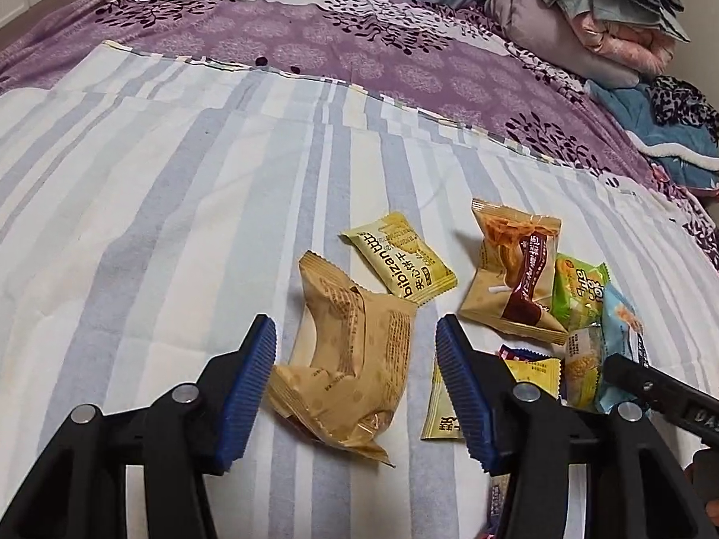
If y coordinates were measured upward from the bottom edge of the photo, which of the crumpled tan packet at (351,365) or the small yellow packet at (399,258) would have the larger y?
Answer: The small yellow packet.
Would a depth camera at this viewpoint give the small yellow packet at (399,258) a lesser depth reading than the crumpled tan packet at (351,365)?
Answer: No.
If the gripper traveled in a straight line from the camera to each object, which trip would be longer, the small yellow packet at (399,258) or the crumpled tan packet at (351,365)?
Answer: The small yellow packet.
